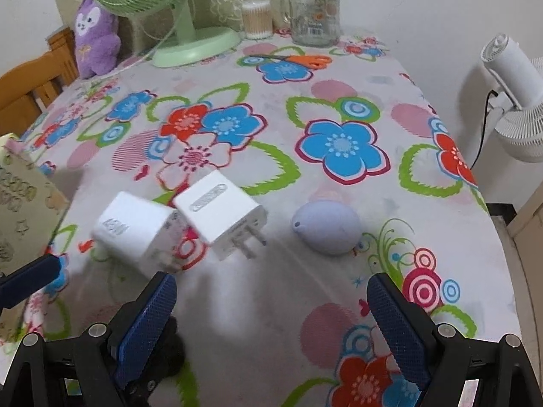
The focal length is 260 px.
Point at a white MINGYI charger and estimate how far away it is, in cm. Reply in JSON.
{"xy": [222, 213], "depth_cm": 15.5}
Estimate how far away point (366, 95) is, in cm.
27.0
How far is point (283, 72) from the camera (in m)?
0.32
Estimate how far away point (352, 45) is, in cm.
37.8
